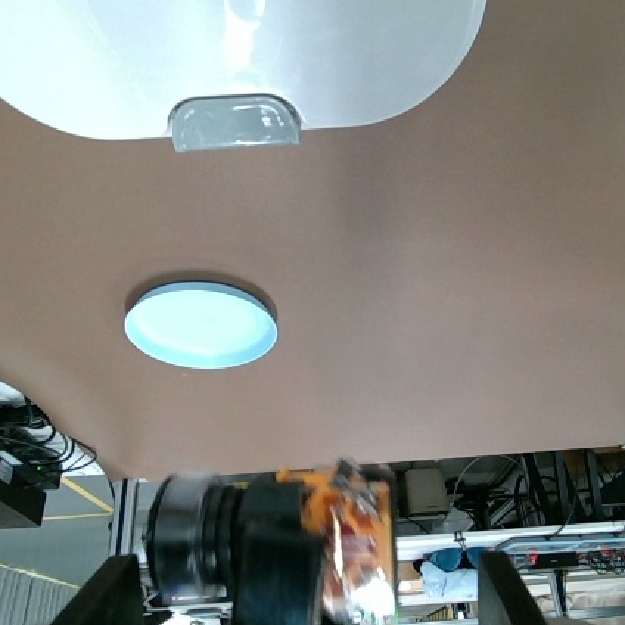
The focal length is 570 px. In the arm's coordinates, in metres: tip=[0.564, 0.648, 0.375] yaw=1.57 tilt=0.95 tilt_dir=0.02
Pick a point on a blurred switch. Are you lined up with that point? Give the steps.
Blurred switch: pixel (341, 531)
Going straight down, the gripper lands at: (299, 84)
Gap right in the picture ≈ 0.010 m
Gap up in the picture ≈ -0.100 m
Picture right, in the arm's axes = (cos(yaw), sin(yaw)) = (cos(1.57), sin(1.57)) = (0.001, 1.000)
Picture up, in the arm's axes = (-sin(yaw), cos(yaw)) = (-1.000, 0.001)
Move = gap right · picture right + gap up · picture up = 0.010 · (0.001, 1.000) + (-0.100) · (-1.000, 0.001) = (0.100, 0.010) m
New position = tip + move = (0.564, 0.648) + (0.100, 0.010) = (0.664, 0.658) m
Length of the move = √(0.100² + 0.010²) = 0.100 m
Lined up (within 0.02 m)? 0.100 ≥ 0.02, so no
